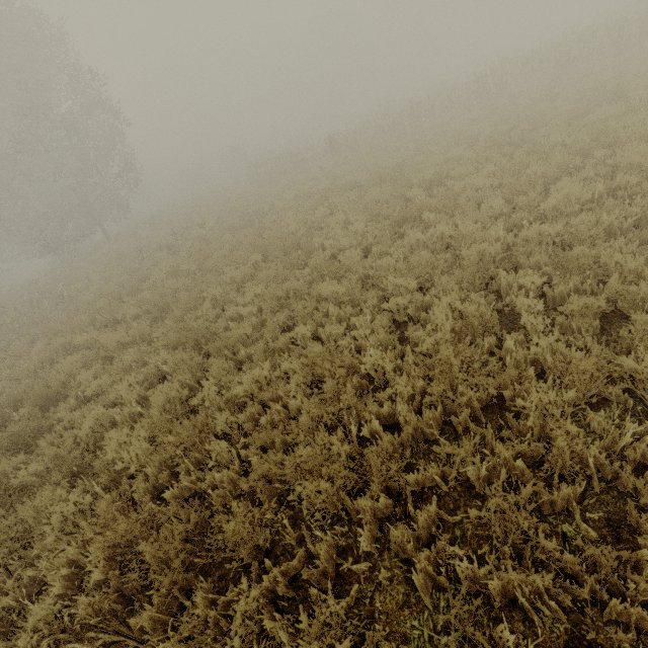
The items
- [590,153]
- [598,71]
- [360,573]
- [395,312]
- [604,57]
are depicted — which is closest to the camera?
[360,573]

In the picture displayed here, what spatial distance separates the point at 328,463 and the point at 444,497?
3.80 feet

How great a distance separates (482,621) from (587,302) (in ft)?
11.3

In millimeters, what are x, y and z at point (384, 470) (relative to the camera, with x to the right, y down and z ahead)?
(590, 1432, 3172)

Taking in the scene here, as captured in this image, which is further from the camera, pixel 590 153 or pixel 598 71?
pixel 598 71

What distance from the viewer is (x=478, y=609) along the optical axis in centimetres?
226

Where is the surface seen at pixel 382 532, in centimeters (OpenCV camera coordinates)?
(55, 196, 305)

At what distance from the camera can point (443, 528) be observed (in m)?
2.91

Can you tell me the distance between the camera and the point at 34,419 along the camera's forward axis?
242 inches

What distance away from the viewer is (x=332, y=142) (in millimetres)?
24797

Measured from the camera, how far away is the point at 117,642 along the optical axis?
2.75 m

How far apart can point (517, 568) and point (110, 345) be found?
28.9 feet

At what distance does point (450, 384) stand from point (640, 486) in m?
1.77

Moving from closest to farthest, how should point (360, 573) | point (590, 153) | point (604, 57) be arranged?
point (360, 573) → point (590, 153) → point (604, 57)

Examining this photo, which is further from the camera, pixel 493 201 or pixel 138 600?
pixel 493 201

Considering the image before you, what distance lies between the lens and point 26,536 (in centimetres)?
431

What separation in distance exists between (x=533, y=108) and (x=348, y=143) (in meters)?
13.2

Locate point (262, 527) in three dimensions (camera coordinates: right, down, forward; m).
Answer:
(-0.60, 1.98, 3.16)

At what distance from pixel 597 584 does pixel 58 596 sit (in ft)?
16.6

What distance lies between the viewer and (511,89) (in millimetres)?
19297

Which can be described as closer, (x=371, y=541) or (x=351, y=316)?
(x=371, y=541)

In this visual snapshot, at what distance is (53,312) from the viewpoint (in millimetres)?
14148
